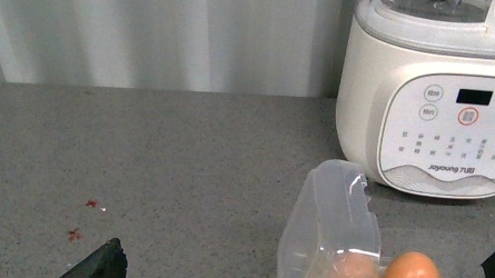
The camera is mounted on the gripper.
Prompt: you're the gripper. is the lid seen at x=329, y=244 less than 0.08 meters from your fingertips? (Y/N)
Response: N

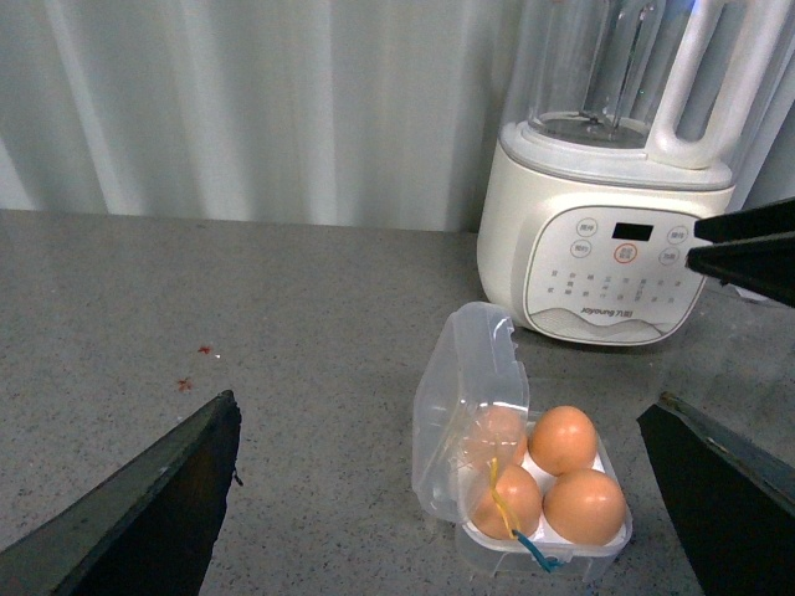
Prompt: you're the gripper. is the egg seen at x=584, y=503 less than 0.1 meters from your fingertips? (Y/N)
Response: N

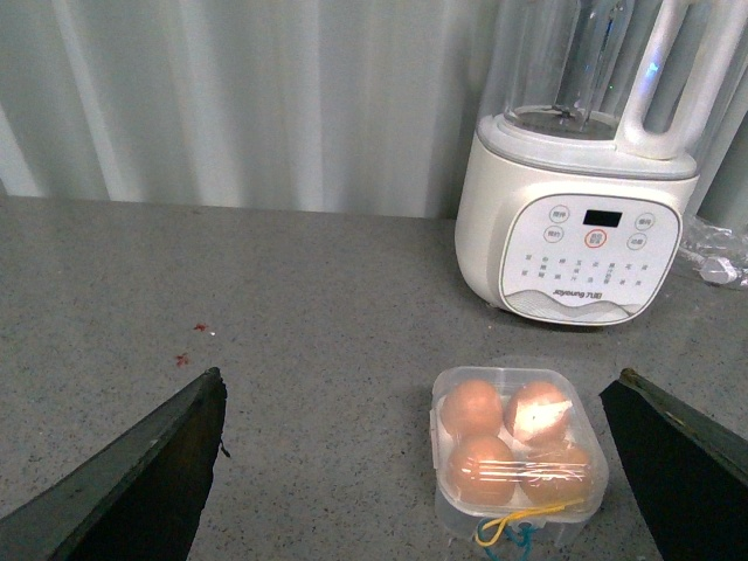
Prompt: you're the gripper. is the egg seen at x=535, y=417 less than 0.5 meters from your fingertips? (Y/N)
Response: Y

